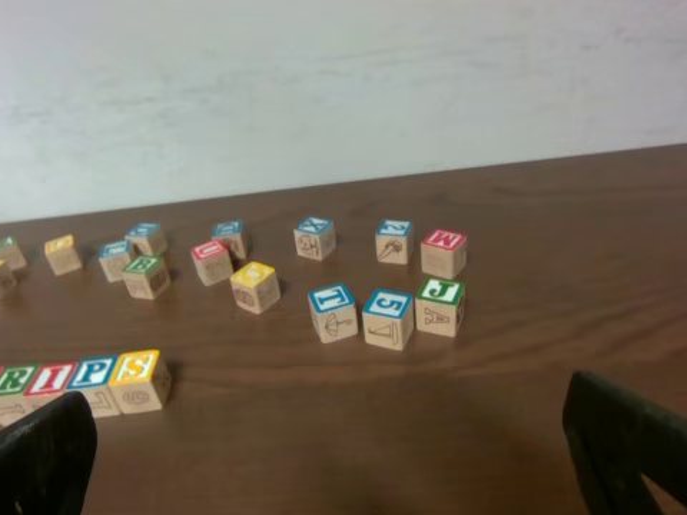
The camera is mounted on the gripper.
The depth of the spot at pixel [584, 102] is 58 cm.
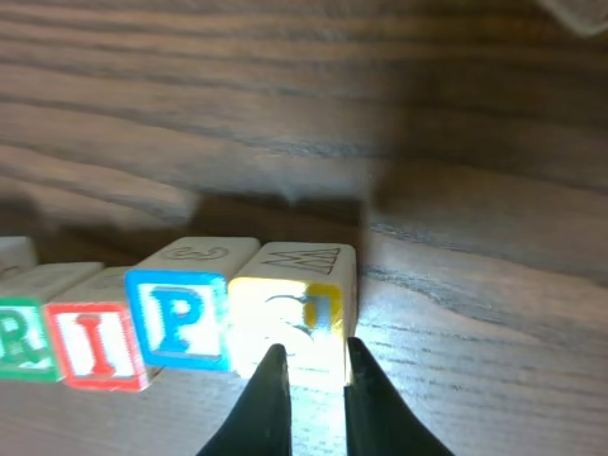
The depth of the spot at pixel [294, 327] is 10 cm.
